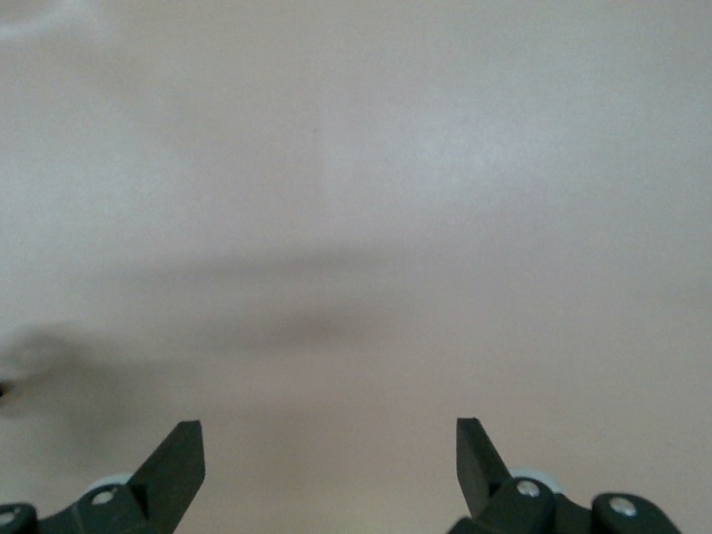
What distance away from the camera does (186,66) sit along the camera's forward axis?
0.562 meters

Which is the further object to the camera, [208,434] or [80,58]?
[208,434]

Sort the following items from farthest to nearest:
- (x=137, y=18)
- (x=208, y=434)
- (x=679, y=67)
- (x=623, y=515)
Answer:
(x=208, y=434) → (x=137, y=18) → (x=679, y=67) → (x=623, y=515)

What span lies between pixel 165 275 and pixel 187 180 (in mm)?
141

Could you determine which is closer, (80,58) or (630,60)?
(630,60)

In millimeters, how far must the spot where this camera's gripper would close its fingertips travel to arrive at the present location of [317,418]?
507

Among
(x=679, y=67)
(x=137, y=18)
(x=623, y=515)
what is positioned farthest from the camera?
(x=137, y=18)

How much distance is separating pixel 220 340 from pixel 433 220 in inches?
13.82

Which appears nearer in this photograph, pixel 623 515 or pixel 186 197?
pixel 623 515

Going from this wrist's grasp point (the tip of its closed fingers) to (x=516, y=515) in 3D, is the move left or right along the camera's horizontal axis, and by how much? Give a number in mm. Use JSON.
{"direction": "right", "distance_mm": 46}

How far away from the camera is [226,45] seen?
553 millimetres

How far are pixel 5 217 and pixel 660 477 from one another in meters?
1.021

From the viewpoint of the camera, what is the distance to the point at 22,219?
2.038ft

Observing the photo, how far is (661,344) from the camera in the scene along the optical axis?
0.577 m

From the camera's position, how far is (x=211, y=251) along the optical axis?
607mm

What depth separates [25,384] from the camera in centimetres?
67.5

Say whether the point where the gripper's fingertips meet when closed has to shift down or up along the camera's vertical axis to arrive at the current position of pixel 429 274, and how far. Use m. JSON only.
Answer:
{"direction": "up", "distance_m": 0.052}

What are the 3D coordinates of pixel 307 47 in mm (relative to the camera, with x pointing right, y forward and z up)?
(-65, 545, 282)

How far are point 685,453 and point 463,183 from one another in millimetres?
497

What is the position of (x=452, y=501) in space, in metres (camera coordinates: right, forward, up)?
(0.141, 0.647, -0.352)

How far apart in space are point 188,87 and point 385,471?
0.613 m

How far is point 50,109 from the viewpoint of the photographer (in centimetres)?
58.9

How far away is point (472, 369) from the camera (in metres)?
0.606

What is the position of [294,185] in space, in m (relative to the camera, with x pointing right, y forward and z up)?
(-0.087, 0.579, 0.112)

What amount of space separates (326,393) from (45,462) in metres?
0.489

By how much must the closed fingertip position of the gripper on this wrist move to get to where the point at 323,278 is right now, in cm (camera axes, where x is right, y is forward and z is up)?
(-3.9, 43.6, 4.6)

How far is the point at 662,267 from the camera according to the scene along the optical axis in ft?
1.827
